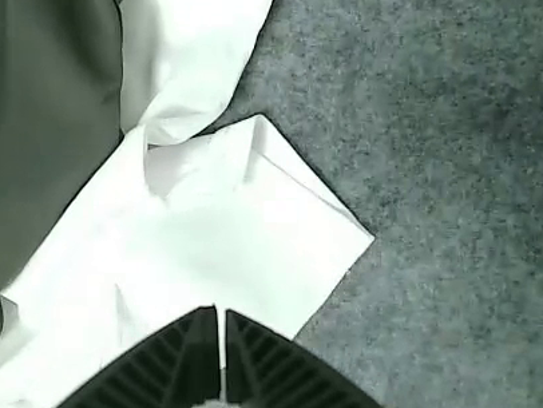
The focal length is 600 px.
the spot at (222, 171) depth:
23 centimetres
distance from the spot at (313, 191) to the spot at (92, 323):
10 centimetres
distance from camera to the spot at (92, 323):
23 centimetres
line length the spot at (83, 191) to the spot at (217, 40):
8 centimetres
the spot at (131, 158) depth (from camera):
21 centimetres
line length the spot at (131, 158) to the spot at (218, 64):
5 centimetres
range to the spot at (218, 64):
23 centimetres
the spot at (217, 40) depth value:
23 centimetres
